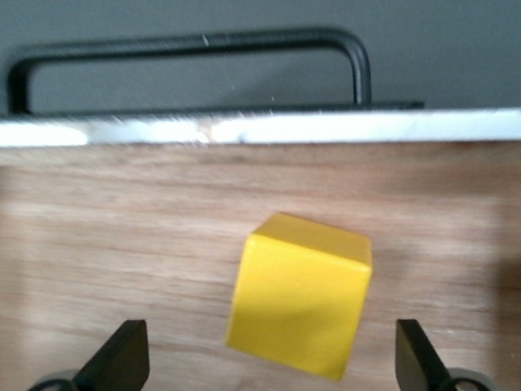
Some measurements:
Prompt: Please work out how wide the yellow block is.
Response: I'd estimate 2.0 inches.

